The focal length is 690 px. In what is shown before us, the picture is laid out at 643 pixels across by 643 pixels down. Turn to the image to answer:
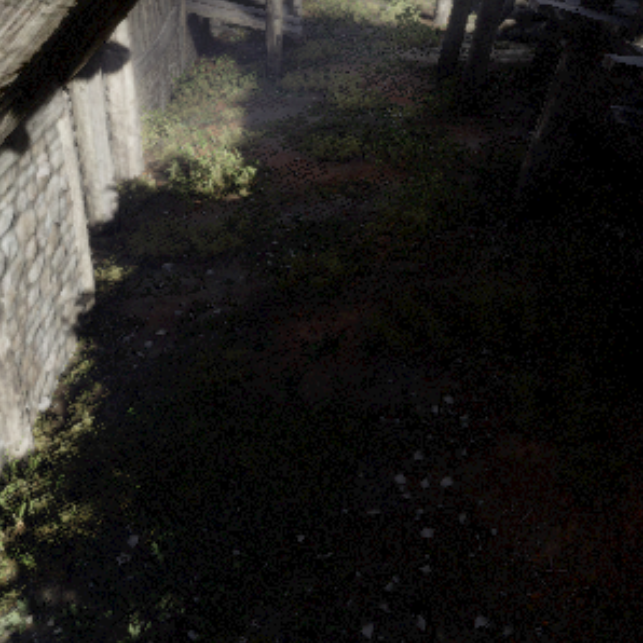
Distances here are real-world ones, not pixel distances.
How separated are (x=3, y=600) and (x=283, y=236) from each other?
5624mm

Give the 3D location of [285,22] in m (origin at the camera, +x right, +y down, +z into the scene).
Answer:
(-0.76, -7.28, 16.63)

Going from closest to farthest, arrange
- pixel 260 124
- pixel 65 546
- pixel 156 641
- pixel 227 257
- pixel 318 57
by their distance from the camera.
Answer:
pixel 156 641 < pixel 65 546 < pixel 227 257 < pixel 260 124 < pixel 318 57

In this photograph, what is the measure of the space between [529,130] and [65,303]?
29.3 ft

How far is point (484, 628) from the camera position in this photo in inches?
200

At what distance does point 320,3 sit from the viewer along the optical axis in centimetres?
2197

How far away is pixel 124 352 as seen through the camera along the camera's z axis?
8689 mm

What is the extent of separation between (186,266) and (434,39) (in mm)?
11654

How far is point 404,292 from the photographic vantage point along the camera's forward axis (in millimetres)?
8670

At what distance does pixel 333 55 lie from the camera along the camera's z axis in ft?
57.8

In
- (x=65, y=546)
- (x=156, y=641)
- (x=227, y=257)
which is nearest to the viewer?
(x=156, y=641)

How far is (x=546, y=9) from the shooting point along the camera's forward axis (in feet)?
26.8

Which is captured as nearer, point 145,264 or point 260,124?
point 145,264

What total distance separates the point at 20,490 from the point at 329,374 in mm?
3002

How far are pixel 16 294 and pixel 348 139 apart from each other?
7.32m

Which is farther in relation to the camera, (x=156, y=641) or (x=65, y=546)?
(x=65, y=546)

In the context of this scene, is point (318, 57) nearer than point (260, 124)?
No

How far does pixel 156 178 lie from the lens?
12824 millimetres

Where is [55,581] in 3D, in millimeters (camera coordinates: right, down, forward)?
(-2125, 2125, 6463)

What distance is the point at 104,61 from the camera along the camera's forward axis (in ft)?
38.6

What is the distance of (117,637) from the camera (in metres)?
5.93

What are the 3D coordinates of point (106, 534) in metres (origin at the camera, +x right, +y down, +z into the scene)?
(-1.77, 1.80, 6.58)

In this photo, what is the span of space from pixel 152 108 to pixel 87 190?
436cm
